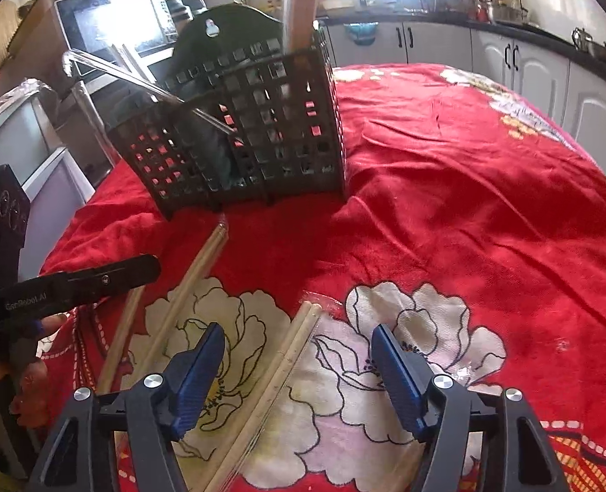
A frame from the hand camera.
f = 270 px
the red floral tablecloth at [473, 194] z distance from camera: 15 centimeters
straight-line distance the black lattice utensil caddy at [257, 130] to the red floral tablecloth at [473, 194]: 15 centimeters
the black lattice utensil caddy at [257, 130] camera range: 16 centimeters
the point at [295, 216] or the point at [201, 445] nearer camera: the point at [201, 445]
camera range to the point at [232, 168]: 21 centimeters
the point at [224, 416] depth (from camera): 10 centimeters
the point at [339, 208] depth: 18 centimeters
d(the point at [461, 180], the point at [219, 380]): 19 centimeters
